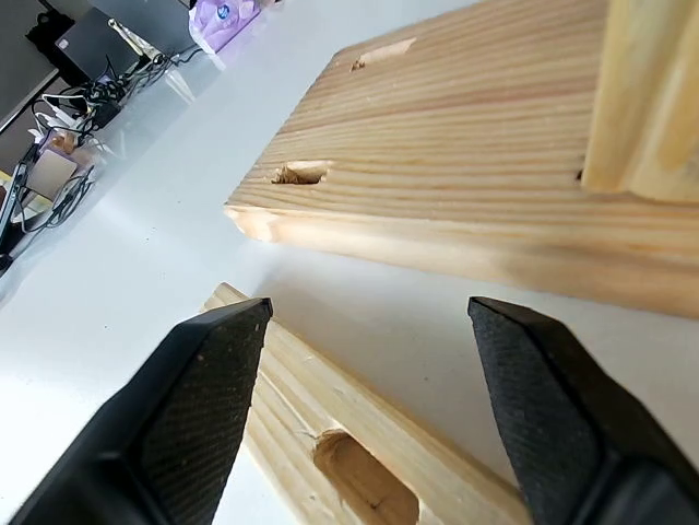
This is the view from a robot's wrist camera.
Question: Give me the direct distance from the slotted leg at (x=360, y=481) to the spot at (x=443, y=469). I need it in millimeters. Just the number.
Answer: 23

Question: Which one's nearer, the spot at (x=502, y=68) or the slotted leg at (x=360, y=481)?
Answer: slotted leg at (x=360, y=481)

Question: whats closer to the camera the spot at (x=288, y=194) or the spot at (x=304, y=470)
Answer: spot at (x=304, y=470)

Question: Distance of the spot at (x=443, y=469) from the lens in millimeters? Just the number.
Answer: 83

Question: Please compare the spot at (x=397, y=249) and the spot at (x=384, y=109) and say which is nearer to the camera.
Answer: spot at (x=397, y=249)

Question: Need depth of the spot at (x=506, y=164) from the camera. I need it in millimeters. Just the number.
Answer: 99

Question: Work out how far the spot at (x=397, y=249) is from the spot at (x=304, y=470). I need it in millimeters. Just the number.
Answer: 79

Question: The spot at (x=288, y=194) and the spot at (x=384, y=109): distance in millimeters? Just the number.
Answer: 59

